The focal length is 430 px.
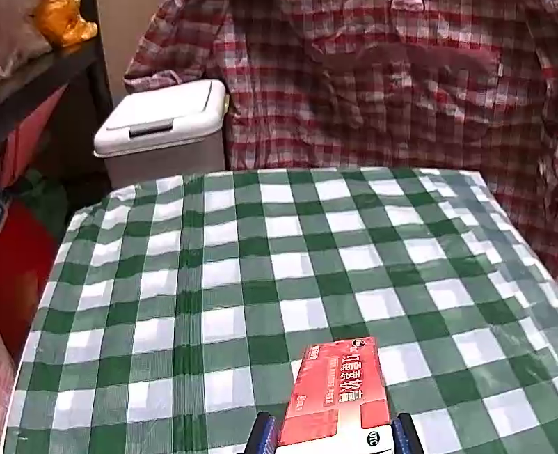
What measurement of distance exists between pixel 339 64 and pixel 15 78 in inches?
20.07

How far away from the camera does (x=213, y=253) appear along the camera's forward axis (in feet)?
1.242

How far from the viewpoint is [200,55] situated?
72.2 centimetres

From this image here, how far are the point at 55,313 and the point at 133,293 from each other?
7.4 centimetres

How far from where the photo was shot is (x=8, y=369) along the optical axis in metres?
0.397

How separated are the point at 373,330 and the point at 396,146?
536 millimetres

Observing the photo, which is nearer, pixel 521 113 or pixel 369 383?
pixel 369 383

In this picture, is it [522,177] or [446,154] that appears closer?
[522,177]

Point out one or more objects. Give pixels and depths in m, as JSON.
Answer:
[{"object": "red plaid shirt", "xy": [426, 52], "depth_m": 0.622}, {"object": "green checked table", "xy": [210, 282], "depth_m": 0.348}, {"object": "white lidded bin", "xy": [161, 129], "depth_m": 0.578}]

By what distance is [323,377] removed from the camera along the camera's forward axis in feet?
0.495

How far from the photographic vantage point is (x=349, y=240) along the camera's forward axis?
38.6 cm

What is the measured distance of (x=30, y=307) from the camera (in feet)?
1.639

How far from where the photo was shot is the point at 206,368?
278 millimetres

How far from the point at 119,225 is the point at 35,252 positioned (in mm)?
225

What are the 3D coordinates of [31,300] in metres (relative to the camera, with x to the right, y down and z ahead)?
(-0.337, 0.080, 0.505)

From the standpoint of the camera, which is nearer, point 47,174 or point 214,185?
point 214,185

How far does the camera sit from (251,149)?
79.6cm

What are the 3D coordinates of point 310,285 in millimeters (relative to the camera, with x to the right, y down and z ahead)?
(25, 47, 340)
